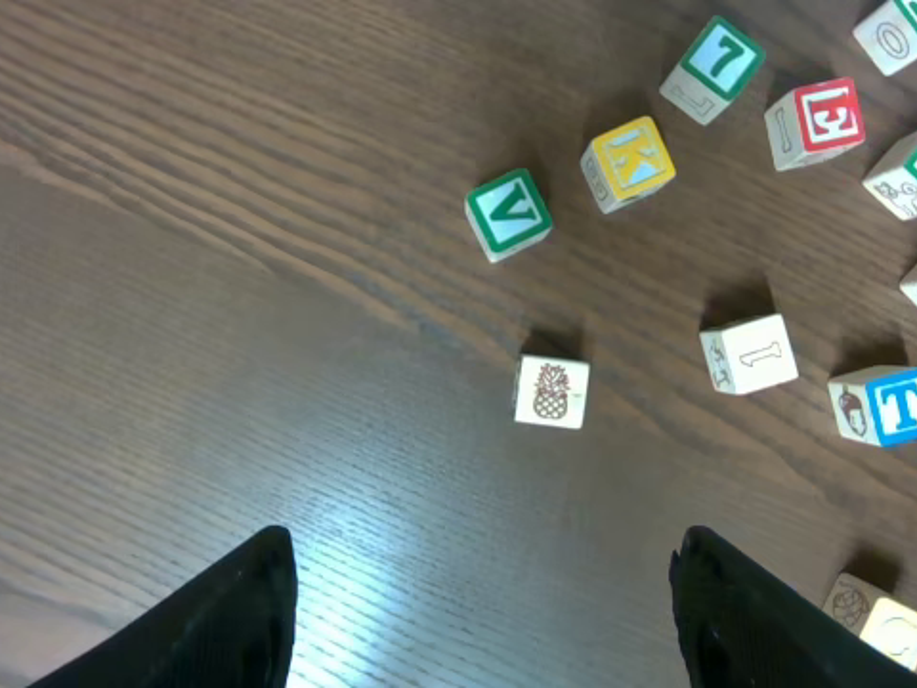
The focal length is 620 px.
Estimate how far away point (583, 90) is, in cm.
30.7
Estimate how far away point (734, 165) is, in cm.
30.9
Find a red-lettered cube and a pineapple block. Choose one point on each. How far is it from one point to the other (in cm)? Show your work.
Red-lettered cube: at (812, 121), depth: about 27.9 cm
Pineapple block: at (554, 379), depth: about 27.6 cm
Gap in the image plane: about 16.6 cm
Depth gap = 27.9 - 27.6 = 0.3 cm
Total distance = sqrt(gap in the image plane^2 + depth gap^2) = sqrt(16.6^2 + 0.3^2) = 16.6 cm
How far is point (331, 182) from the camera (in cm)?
30.4
